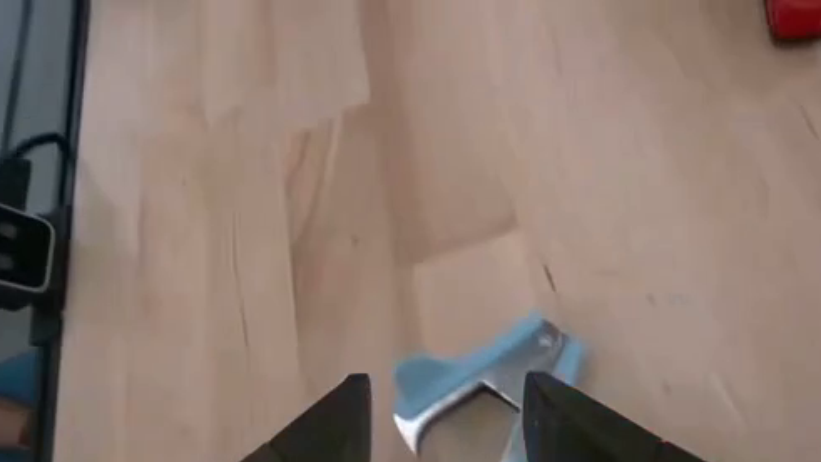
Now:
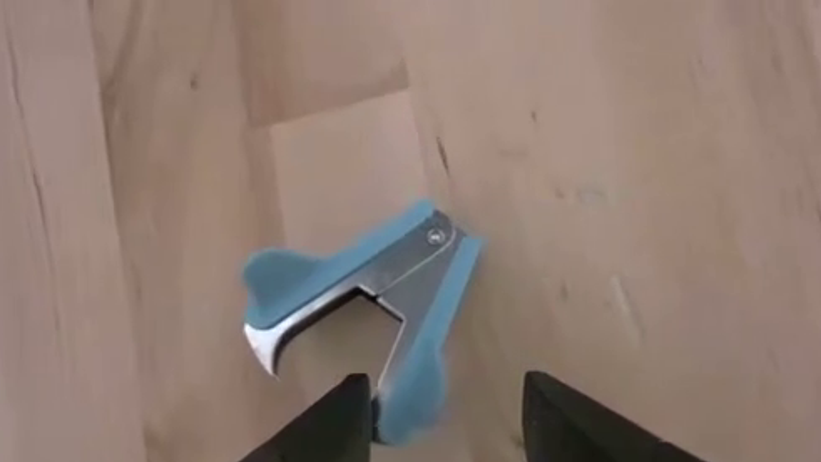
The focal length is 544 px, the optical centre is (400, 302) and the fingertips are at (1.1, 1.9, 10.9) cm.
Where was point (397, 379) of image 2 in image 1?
[515, 460]
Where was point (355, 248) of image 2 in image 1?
[480, 353]
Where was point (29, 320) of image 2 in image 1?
[232, 423]
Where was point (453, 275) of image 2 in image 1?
[561, 370]
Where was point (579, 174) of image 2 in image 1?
[669, 286]
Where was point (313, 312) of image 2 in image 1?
[448, 404]
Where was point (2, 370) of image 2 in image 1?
out of view
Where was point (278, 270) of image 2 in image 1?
[420, 373]
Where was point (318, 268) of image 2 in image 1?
[451, 370]
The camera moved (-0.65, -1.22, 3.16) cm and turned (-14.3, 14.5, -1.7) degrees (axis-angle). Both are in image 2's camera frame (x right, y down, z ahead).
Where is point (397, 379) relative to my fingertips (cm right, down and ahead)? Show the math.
Same point in image 1: (515, 460)
Lens distortion: small
Corrected for the turn = (515, 460) rotated by (14.3, -14.5, 1.7) degrees = (371, 319)
Disparity in y = 319 - 379 = -60 px
Pixels from centre = 319 - 302 = 17 px
Depth = (focal length × move down - pixels from centre × move ahead) / disparity = (544 × (-1.22) - 17 × 3.16) / (-60) = (-663.68 - 53.72) / (-60) = -717.4 / (-60) = 12.0 cm
Right of the camera = (x - centre x) × depth / focal length = (397 - 400) × 12.0 / 544 = -0.1 cm
Down from the camera = (y - centre y) × depth / focal length = (379 - 302) × 12.0 / 544 = 1.7 cm
Offset = (right, down, depth) - fingertips = (-0.1, 1.7, 12.0) - (1.1, 1.9, 10.9) = (-1.2, -0.2, 1.1) cm
Is that point where the fingertips would close? maybe
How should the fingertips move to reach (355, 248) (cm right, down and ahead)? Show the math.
Same point in image 1: (480, 353)
Lens distortion: small
Corrected for the turn = (480, 353) rotated by (14.3, -14.5, 1.7) degrees = (341, 216)
Disparity in y = 216 - 248 = -32 px
Pixels from centre = 216 - 302 = -86 px
Depth = (focal length × move down - pixels from centre × move ahead) / disparity = (544 × (-1.22) - (-86) × 3.16) / (-32) = (-663.68 - (-271.76)) / (-32) = -391.92 / (-32) = 12.2 cm
Right of the camera = (x - centre x) × depth / focal length = (355 - 400) × 12.2 / 544 = -1.0 cm
Down from the camera = (y - centre y) × depth / focal length = (248 - 302) × 12.2 / 544 = -1.2 cm
Offset = (right, down, depth) - fingertips = (-1.0, -1.2, 12.2) - (1.1, 1.9, 10.9) = (-2.1, -3.1, 1.3) cm
Is that point where the fingertips would close? no
